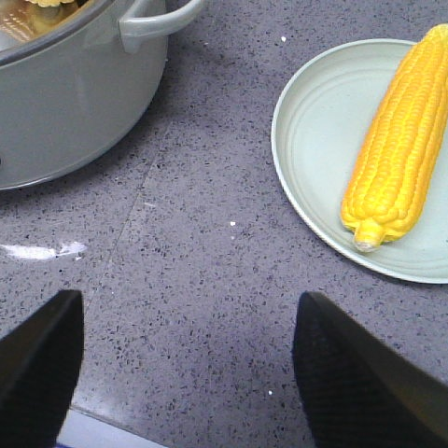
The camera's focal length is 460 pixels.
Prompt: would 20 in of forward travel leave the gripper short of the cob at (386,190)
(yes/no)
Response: no

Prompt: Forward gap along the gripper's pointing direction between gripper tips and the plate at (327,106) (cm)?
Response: Estimated 26.9 cm.

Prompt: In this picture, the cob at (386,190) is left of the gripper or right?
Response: Right, as far as I can tell.

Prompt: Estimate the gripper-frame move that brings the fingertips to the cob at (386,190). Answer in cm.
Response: Shift 12.4 cm to the right, 2.3 cm down and 17.5 cm forward.

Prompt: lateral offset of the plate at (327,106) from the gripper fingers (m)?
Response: It's 0.108 m to the right.

